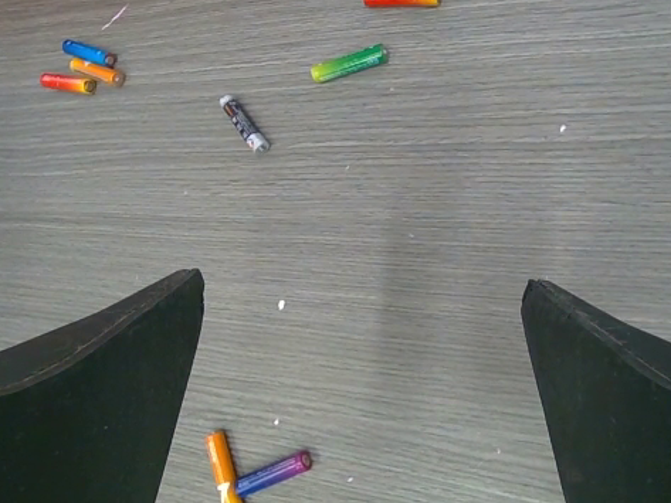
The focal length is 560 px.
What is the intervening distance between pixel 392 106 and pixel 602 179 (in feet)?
0.373

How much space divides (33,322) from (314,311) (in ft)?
0.667

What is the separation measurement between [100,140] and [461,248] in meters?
0.252

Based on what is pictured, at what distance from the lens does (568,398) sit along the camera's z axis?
0.114 meters

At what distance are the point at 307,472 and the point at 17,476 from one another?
234mm

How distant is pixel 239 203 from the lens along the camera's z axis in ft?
1.075

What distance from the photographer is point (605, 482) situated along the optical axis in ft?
0.318

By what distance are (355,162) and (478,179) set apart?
0.068 metres

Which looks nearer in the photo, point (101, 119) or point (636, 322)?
point (636, 322)

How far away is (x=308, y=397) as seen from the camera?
0.298 m

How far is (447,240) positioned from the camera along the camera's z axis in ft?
0.910

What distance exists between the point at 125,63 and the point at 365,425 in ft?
0.922

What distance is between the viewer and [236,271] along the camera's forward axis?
0.323m

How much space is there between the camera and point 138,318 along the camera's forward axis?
0.113m

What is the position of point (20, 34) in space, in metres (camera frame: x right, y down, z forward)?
(-0.235, -0.163, 0.419)

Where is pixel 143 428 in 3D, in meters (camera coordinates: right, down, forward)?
(-0.039, 0.036, 0.117)

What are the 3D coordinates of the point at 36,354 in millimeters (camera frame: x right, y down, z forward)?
(-48, 16, 93)

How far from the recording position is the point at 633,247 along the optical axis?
243 mm

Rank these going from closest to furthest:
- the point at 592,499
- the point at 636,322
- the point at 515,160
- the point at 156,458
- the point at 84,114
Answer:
the point at 592,499 < the point at 156,458 < the point at 636,322 < the point at 515,160 < the point at 84,114

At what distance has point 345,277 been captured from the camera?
0.973 feet

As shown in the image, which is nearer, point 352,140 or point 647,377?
point 647,377

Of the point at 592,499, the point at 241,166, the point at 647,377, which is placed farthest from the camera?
the point at 241,166
